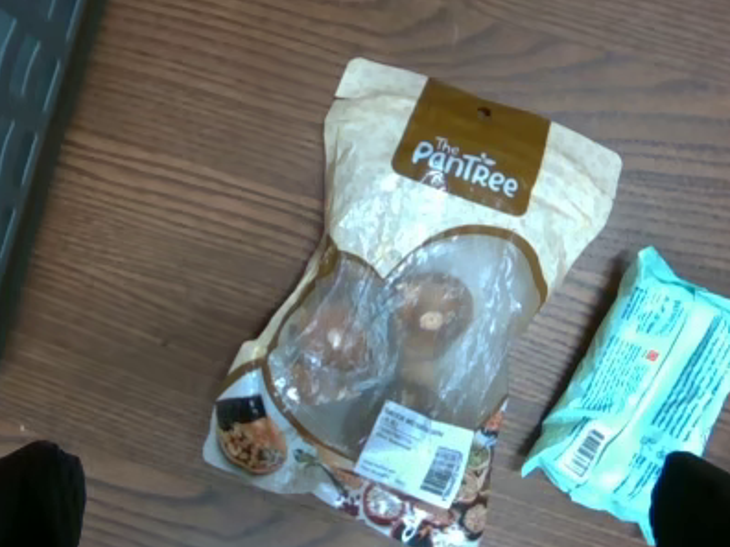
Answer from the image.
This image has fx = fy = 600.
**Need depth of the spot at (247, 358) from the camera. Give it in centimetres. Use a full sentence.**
Along the camera's viewing axis, the spot at (247, 358) is 29.5cm out.

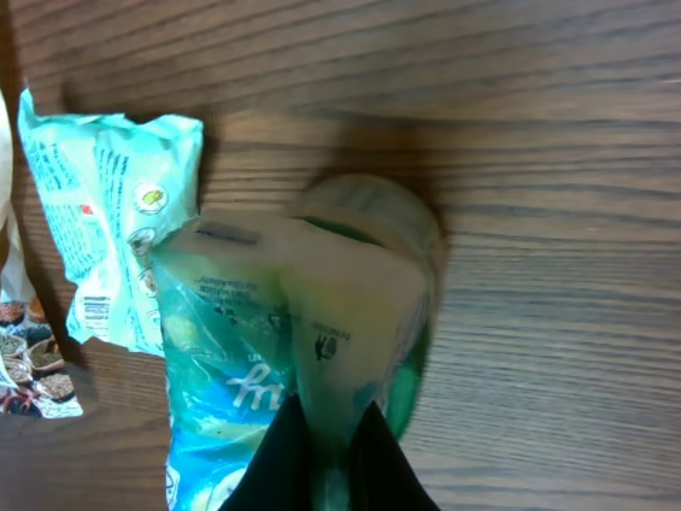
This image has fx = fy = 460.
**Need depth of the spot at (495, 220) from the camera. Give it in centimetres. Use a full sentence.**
Along the camera's viewing axis, the spot at (495, 220) is 17.0cm out.

